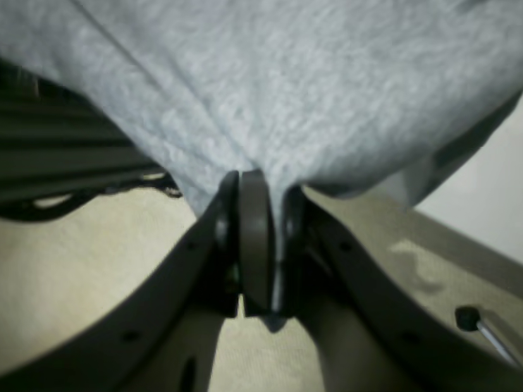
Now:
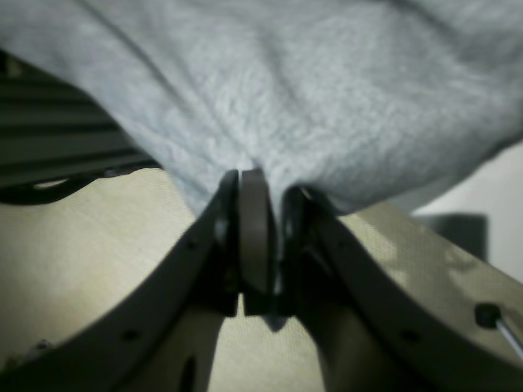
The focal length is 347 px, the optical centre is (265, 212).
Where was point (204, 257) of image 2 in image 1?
on the gripper
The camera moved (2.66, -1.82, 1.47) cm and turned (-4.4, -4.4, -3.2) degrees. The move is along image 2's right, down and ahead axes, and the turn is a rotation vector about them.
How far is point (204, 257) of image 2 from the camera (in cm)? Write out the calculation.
In image 1: it moves with the camera, so can't triangulate
Depth ~ 8.0 cm
